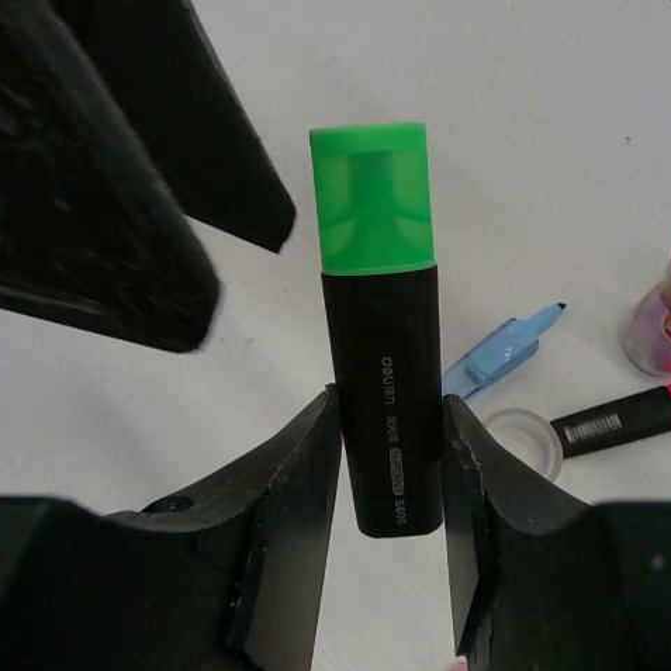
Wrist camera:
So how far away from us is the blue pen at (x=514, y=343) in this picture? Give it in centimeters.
34.8

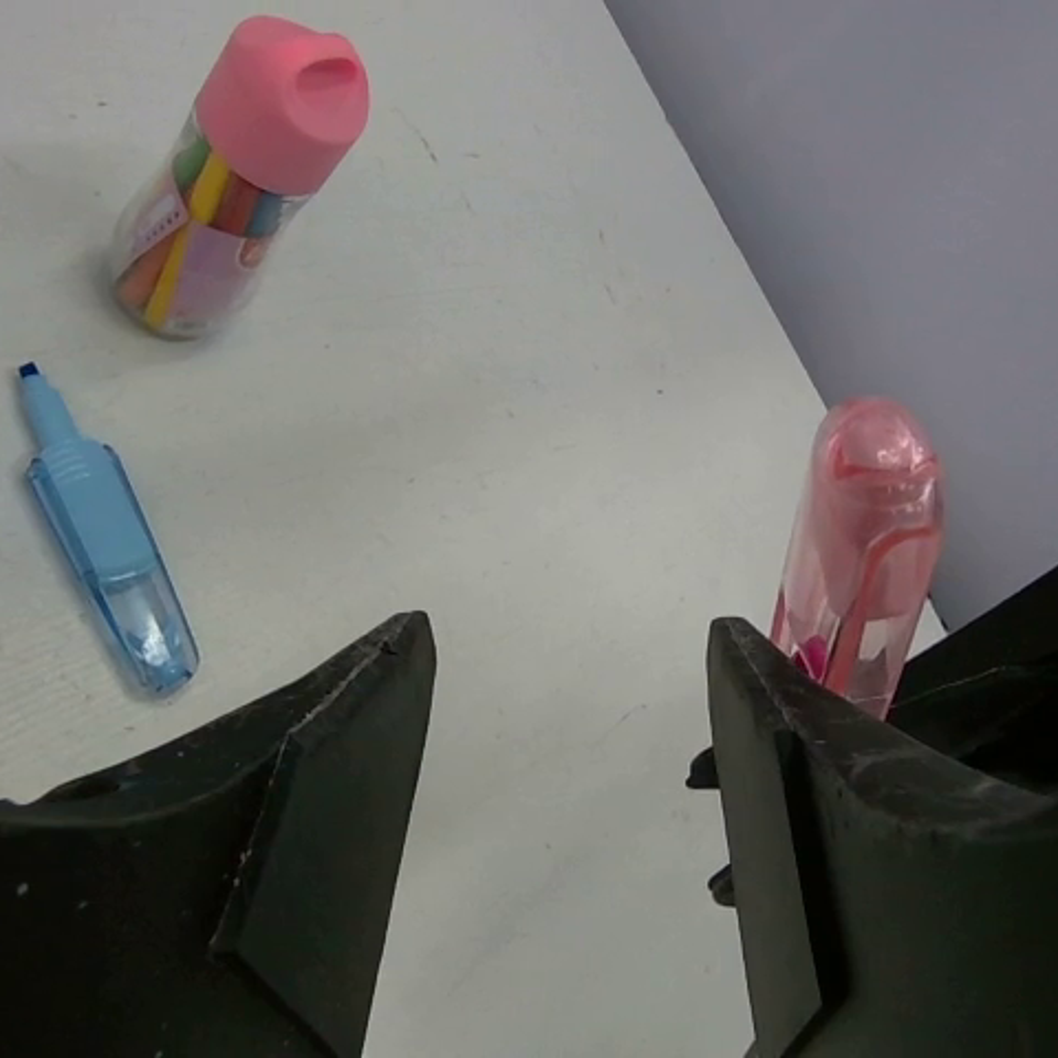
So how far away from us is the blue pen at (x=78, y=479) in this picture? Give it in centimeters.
27.2

